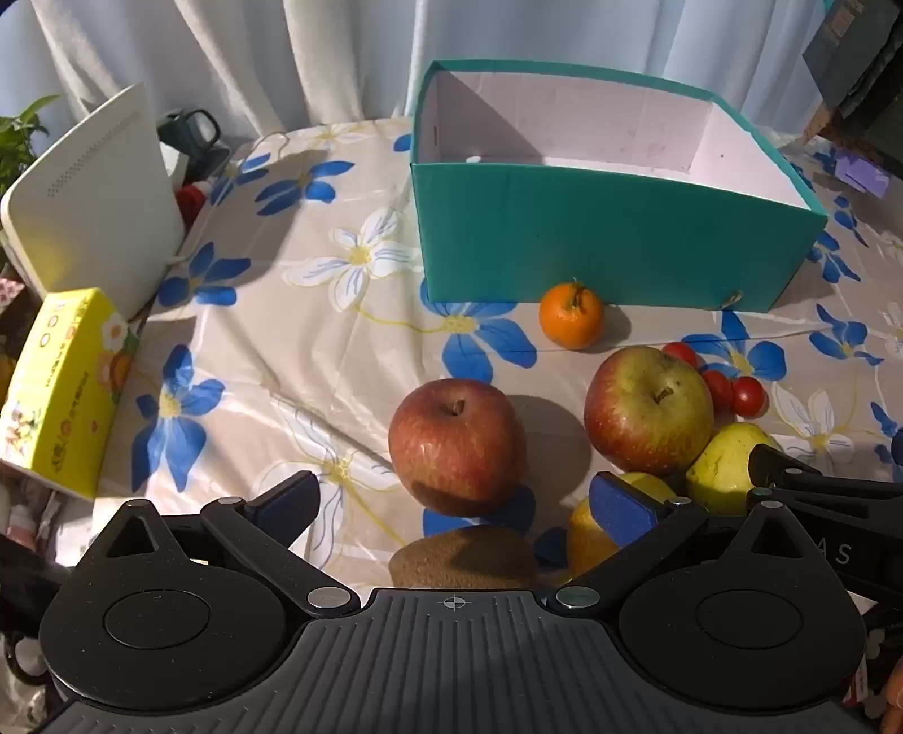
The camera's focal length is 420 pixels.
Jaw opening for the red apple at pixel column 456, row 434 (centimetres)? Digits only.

6.1

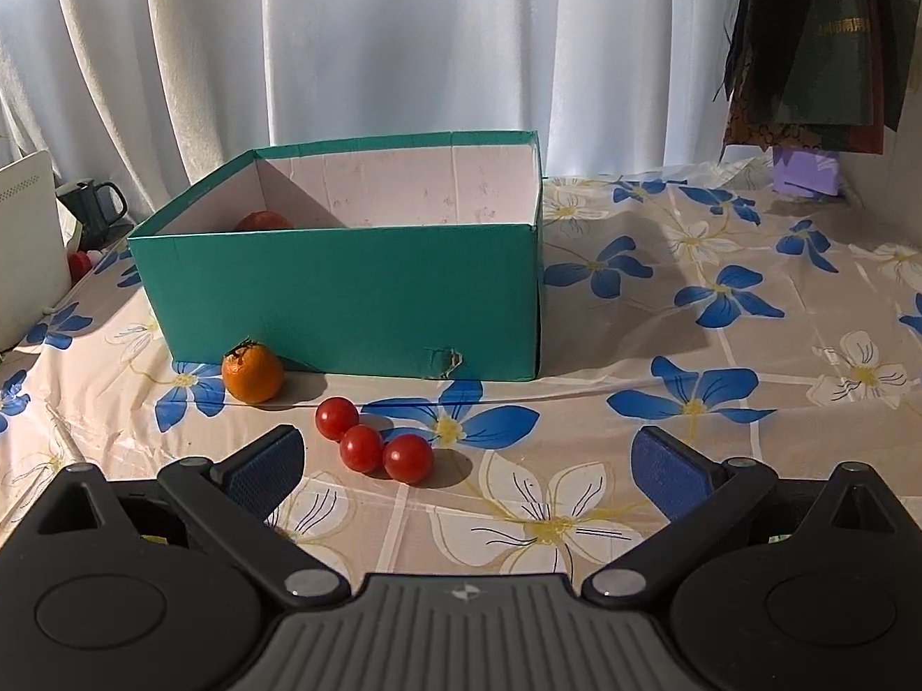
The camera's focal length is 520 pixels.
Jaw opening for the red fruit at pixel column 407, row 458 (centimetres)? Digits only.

2.5

